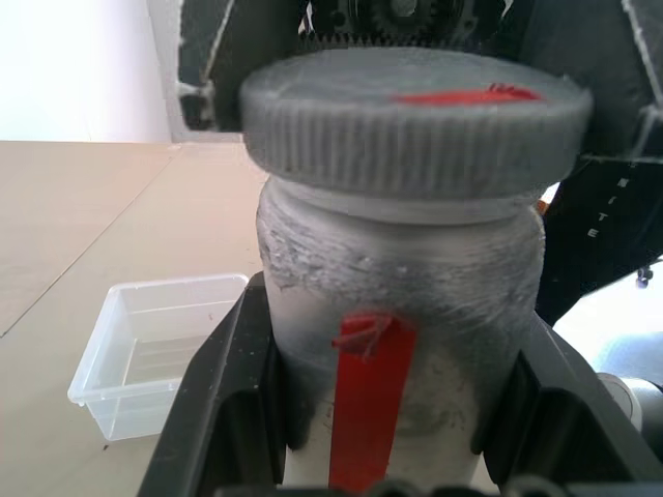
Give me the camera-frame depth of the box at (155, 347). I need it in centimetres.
I'd say 29.0 cm.
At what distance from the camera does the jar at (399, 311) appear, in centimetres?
5.4 cm.
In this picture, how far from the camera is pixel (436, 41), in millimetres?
The camera is 83 mm from pixel (436, 41).
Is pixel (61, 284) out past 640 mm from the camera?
no
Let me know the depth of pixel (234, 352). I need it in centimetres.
Around 6.3 cm.
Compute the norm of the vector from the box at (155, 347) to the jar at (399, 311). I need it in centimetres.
The distance is about 27.8 cm.
